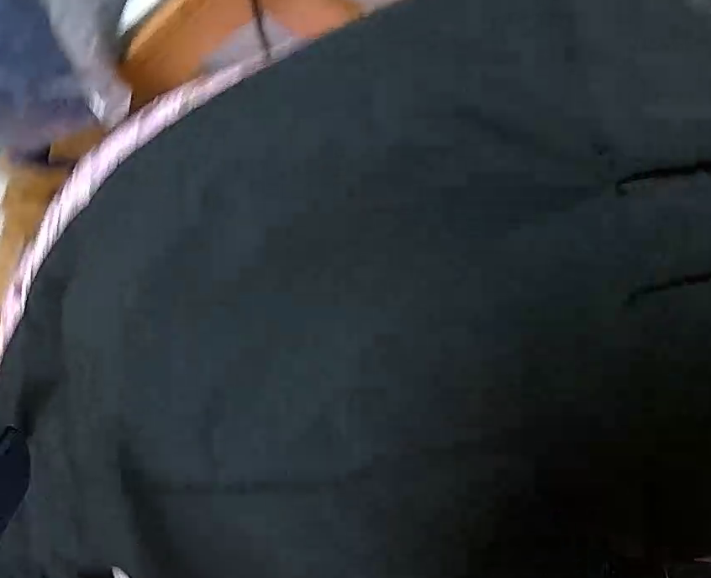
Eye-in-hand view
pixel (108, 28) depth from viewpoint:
310 millimeters.
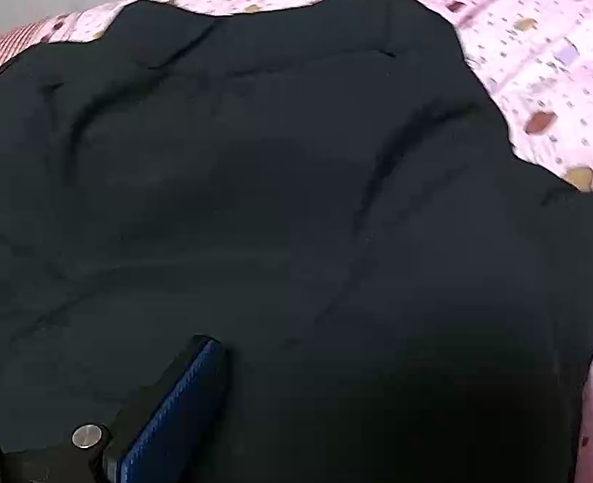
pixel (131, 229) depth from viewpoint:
158 millimeters.
